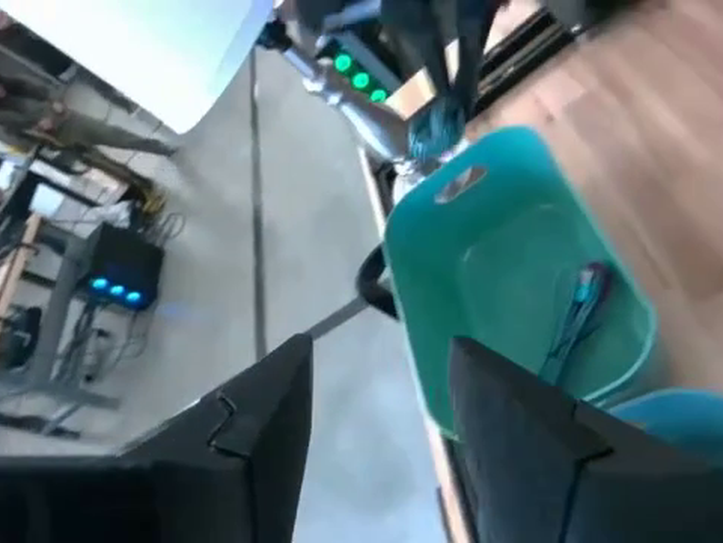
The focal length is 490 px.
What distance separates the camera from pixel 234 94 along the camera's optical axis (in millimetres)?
4005

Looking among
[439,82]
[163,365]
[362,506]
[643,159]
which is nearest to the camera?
[439,82]

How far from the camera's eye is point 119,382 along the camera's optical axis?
3.35 meters

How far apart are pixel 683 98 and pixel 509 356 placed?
1.030 feet

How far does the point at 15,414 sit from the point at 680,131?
394.5cm

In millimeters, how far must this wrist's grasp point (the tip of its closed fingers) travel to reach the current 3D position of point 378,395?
1763

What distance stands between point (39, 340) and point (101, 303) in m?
0.50

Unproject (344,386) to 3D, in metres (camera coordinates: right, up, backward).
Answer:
(-0.072, -0.463, -1.955)

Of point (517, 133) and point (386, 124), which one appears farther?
point (386, 124)

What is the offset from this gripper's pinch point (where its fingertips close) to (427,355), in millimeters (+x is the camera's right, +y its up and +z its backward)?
(53, -57, -343)

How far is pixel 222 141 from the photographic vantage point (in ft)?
12.56

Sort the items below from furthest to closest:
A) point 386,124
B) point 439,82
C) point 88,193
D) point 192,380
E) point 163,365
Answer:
point 88,193, point 163,365, point 192,380, point 386,124, point 439,82

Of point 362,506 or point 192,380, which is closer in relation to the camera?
point 362,506

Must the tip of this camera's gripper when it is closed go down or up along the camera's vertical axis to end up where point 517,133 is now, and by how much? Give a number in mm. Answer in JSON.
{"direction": "up", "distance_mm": 155}

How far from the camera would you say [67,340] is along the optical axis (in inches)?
134.83

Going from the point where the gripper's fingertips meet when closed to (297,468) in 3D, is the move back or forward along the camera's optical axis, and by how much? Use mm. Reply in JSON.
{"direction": "back", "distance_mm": 27}

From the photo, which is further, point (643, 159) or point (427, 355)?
point (643, 159)

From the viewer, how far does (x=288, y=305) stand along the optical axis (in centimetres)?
237.6

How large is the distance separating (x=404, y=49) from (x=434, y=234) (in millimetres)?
280

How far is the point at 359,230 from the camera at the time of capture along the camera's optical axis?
2228mm

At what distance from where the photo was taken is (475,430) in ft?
0.30

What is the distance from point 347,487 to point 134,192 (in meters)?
3.42

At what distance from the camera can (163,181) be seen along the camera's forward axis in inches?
171.43

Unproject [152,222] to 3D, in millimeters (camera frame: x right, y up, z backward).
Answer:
(-1787, 419, -4113)

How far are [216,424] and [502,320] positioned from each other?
0.50 meters

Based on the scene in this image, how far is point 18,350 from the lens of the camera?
119.22 inches

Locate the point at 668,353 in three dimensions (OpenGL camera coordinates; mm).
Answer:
(262, -70, -420)
